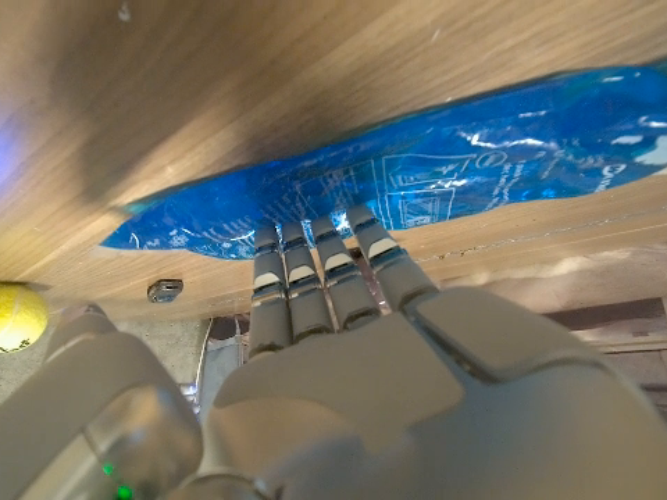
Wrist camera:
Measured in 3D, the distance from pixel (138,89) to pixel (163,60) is 0.015m.
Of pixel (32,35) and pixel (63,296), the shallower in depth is pixel (32,35).
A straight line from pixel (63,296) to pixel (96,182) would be 0.370m long.
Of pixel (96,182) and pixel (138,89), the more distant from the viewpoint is pixel (96,182).
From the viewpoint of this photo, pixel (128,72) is 0.082m away.
